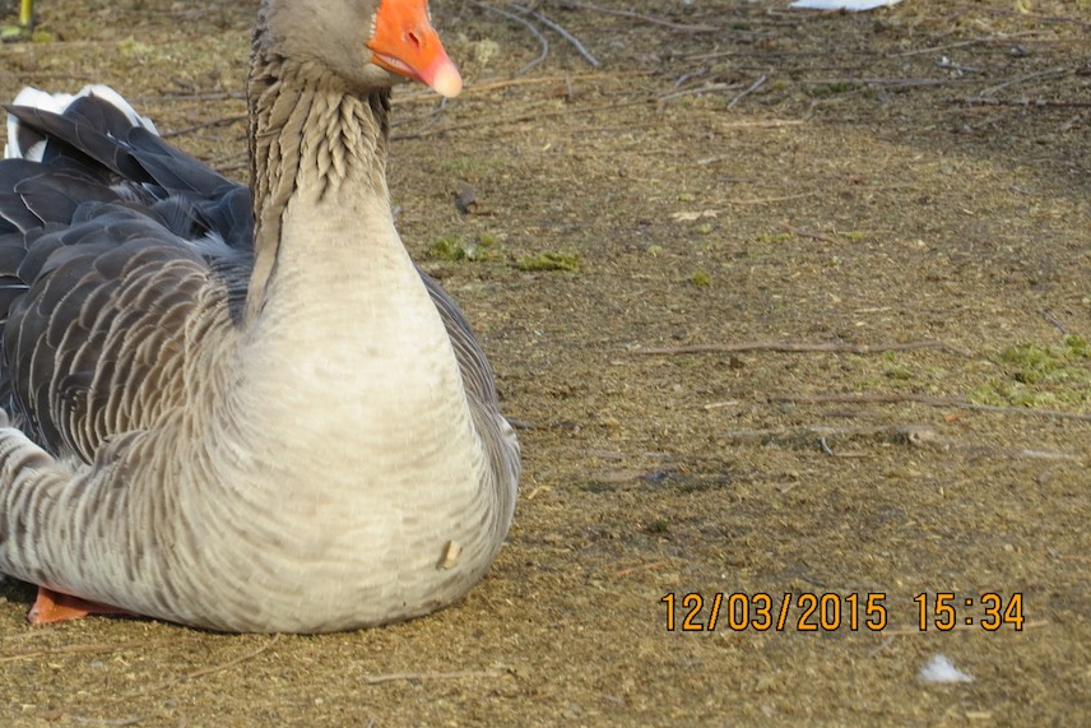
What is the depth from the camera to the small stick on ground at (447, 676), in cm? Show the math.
Opposite edges: (361, 679), (514, 672)
Physical size across the line of sight ≈ 30.4 cm
Apparent size = √((514 - 361)² + (679 - 672)²) = 153 px
Focal length ≈ 3840 px
Distance = focal length · physical size / apparent size = 3840 · 30.4 / 153 = 763.0 cm
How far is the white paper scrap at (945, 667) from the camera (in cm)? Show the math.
Opposite edges: (918, 675), (972, 676)
Physical size across the line of sight ≈ 10.3 cm
Apparent size = √((972 - 918)² + (676 - 675)²) = 54 px
Distance = focal length · physical size / apparent size = 3840 · 10.3 / 54 = 732.4 cm
